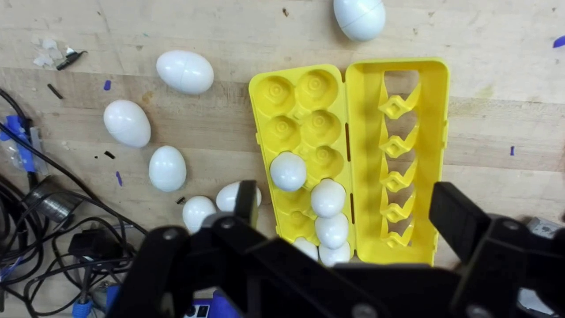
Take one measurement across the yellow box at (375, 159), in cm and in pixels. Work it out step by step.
Actual size ~ 19.9 cm
Endpoints: (263, 158), (442, 161)
Size in pixels = sqrt((442 - 263)**2 + (161 - 158)**2) = 179 px
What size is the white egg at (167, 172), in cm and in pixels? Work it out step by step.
Actual size ~ 5.8 cm
Endpoints: (167, 145), (167, 191)
Size in pixels = 191 - 145 = 46 px
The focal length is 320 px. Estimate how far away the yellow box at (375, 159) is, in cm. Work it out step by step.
Depth = focal length * actual size / size in pixels = 320 * 19.9 / 179 = 35.6 cm
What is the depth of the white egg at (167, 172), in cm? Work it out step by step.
Depth = focal length * actual size / size in pixels = 320 * 5.8 / 46 = 40.3 cm
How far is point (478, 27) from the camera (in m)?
0.354
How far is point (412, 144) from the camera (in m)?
0.364
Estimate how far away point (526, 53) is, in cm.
36.5
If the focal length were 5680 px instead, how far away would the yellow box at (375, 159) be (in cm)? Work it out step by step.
Depth = focal length * actual size / size in pixels = 5680 * 19.9 / 179 = 631.5 cm
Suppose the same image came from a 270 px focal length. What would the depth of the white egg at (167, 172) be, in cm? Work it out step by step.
Depth = focal length * actual size / size in pixels = 270 * 5.8 / 46 = 34.0 cm
